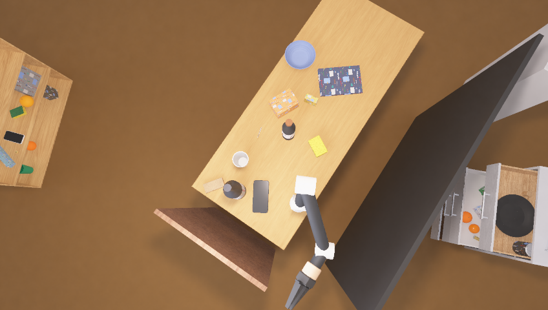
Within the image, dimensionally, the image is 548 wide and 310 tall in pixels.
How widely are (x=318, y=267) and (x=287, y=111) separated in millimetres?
716

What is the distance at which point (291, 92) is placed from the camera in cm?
154.8

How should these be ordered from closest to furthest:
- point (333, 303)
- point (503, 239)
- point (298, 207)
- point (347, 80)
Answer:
1. point (298, 207)
2. point (347, 80)
3. point (503, 239)
4. point (333, 303)

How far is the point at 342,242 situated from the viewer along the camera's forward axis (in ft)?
7.315

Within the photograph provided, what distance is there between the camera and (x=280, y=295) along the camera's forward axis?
234.9 centimetres

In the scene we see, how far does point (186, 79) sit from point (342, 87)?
1472 millimetres

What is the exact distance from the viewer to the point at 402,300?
231.7 cm

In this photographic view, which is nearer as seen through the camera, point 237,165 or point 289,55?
point 237,165

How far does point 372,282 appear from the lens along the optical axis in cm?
132.4

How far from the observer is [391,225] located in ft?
5.021

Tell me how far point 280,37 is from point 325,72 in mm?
1179

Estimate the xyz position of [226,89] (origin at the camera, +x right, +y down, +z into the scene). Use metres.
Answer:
(-0.374, -0.516, 2.597)

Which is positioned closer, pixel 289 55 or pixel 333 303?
pixel 289 55

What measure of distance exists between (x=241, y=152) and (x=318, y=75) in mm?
544

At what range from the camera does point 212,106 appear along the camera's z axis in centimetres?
257.9

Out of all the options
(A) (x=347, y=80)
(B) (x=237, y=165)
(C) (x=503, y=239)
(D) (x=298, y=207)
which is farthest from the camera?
(C) (x=503, y=239)

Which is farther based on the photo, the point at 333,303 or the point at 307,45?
the point at 333,303

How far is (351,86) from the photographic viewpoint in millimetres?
1602

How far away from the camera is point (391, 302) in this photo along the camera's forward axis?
2.317m

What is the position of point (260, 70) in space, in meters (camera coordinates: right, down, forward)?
(-0.105, -0.673, 2.612)

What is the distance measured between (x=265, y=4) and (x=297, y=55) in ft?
4.244

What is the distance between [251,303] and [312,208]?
1.498 meters

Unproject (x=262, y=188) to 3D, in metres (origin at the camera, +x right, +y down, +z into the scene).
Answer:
(-0.053, 0.156, 1.545)
